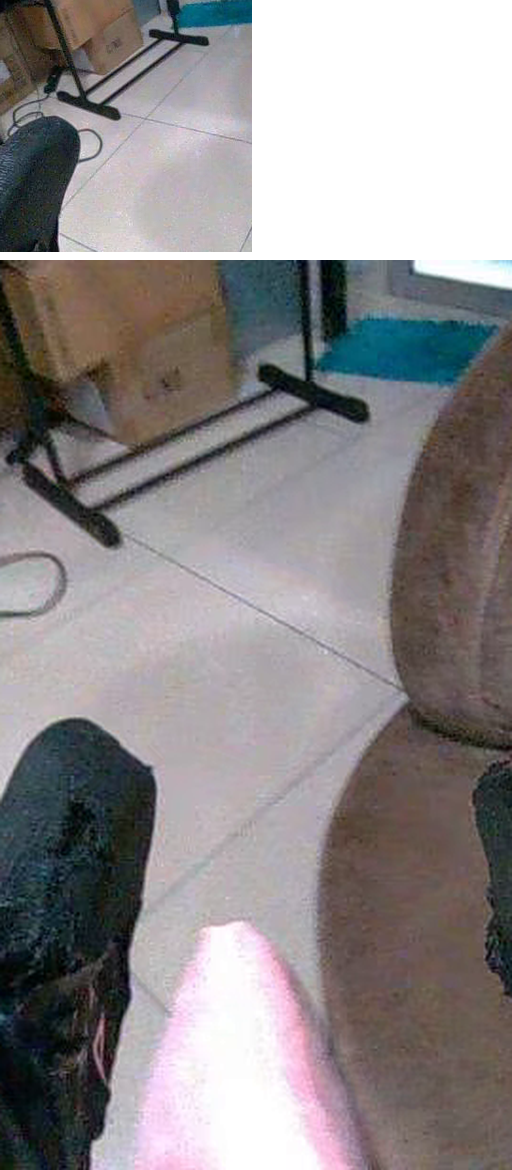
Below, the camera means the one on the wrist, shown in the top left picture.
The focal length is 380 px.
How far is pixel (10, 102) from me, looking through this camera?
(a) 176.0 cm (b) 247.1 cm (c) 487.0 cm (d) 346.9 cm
(a) 176.0 cm
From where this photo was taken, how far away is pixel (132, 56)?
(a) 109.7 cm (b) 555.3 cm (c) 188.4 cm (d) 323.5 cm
(c) 188.4 cm
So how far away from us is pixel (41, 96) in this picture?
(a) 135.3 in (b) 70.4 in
(b) 70.4 in
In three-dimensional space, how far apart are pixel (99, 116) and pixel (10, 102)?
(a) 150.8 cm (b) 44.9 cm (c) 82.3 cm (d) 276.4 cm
(b) 44.9 cm
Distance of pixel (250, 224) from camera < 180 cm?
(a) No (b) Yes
(b) Yes
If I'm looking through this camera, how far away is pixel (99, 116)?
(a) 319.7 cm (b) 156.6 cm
(b) 156.6 cm
